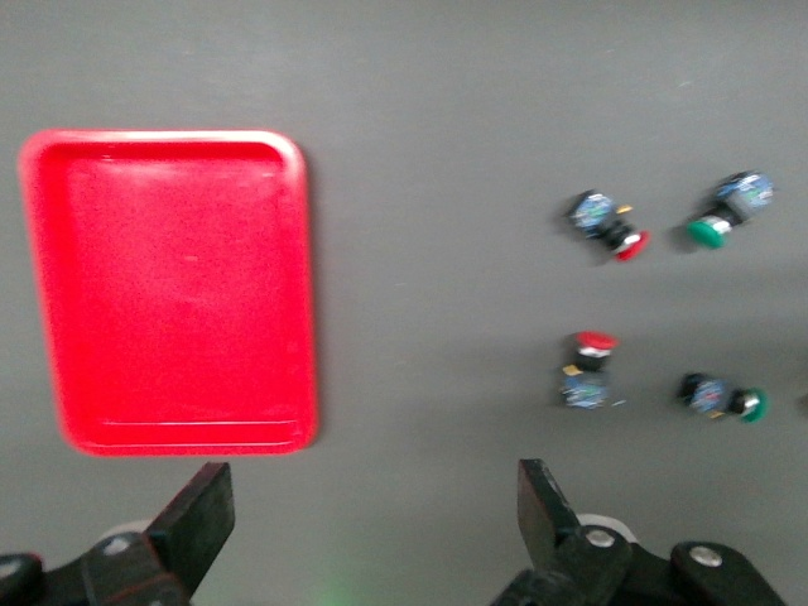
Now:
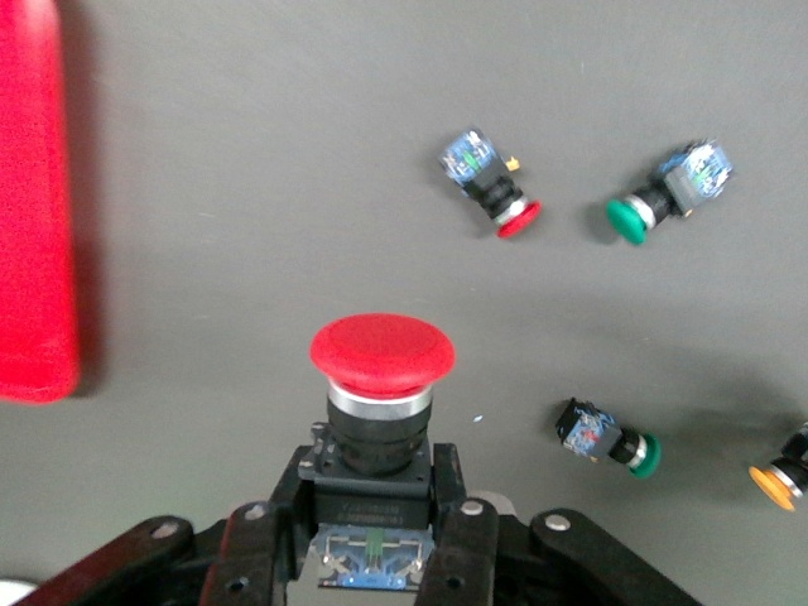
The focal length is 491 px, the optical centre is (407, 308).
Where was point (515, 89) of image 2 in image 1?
[612, 159]
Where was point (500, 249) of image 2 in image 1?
[618, 270]
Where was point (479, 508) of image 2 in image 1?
on the gripper
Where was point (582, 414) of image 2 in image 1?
[699, 382]
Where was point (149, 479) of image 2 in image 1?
[365, 505]
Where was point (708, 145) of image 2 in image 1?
[754, 174]
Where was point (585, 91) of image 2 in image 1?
[659, 152]
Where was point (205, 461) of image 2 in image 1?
[409, 480]
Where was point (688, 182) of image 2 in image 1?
[744, 200]
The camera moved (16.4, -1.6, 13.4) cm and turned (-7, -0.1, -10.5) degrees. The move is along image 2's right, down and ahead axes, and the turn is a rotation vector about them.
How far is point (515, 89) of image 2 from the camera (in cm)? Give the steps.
Same point in image 1: (612, 159)
Lens distortion: small
Corrected for the turn = (612, 159) rotated by (7, 0.1, 10.5) degrees = (652, 133)
Shift in x = 652 - 515 = 137 px
Pixels from centre = 652 - 407 = 245 px
Depth = (focal length * move right - pixels from centre * move ahead) / shift = (491 * 16.4 - 245 * 13.4) / 137 = (8052.4 - 3283) / 137 = 4769.4 / 137 = 34.8 cm
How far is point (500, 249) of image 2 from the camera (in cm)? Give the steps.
Same point in image 1: (618, 270)
Lens distortion: small
Corrected for the turn = (618, 270) rotated by (7, 0.1, 10.5) degrees = (631, 249)
Shift in x = 631 - 500 = 131 px
Pixels from centre = 631 - 407 = 224 px
Depth = (focal length * move right - pixels from centre * move ahead) / shift = (491 * 16.4 - 224 * 13.4) / 131 = (8052.4 - 3001.6) / 131 = 5050.8 / 131 = 38.6 cm
